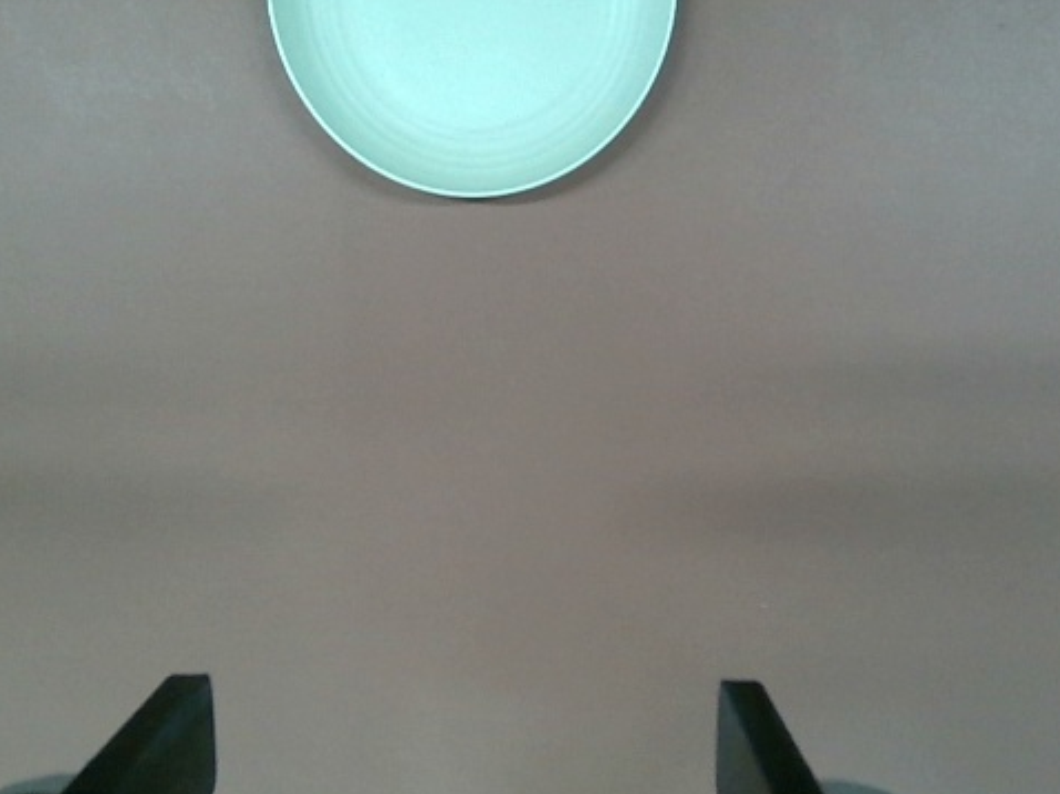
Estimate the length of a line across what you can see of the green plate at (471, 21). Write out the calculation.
True span ≈ 22.3 cm
Opposite edges: (271, 25), (673, 25)
Span in the image = 673 − 271 = 402 px
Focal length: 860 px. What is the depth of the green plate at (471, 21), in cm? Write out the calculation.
Depth = focal length × true span ÷ span in the image = 860 × 22.3 ÷ 402 = 47.7 cm
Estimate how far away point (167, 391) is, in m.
0.548
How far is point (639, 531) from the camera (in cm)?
55.9
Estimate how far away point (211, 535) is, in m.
0.569
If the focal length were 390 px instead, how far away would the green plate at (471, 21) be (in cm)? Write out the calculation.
Depth = focal length × true span ÷ span in the image = 390 × 22.3 ÷ 402 = 21.6 cm
